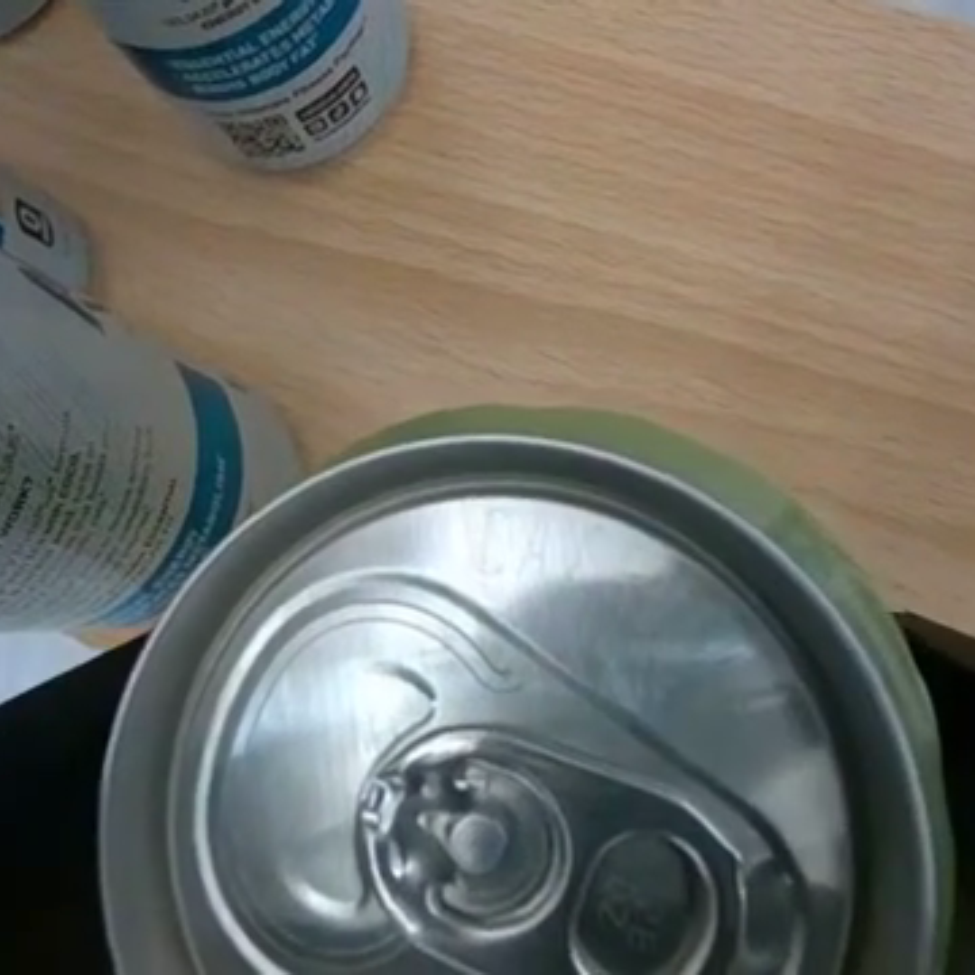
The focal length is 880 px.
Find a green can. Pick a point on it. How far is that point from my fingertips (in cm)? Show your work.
Where the fingertips would meet: pixel (538, 649), depth ≈ 11.0 cm
Green can: pixel (518, 732), depth ≈ 6.8 cm
Ahead = object depth − fingertip depth = 6.8 − 11.0 = -4.2 cm
Right of the fingertips ≈ -0.5 cm
Down from the fingertips ≈ -0.1 cm
Total distance = √(ahead² + right² + down²) = √((-4.2)² + (-0.5)² + (-0.1)²) = 4.2 cm
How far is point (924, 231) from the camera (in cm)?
17.6
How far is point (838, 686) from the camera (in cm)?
6.7
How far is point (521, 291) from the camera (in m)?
0.19
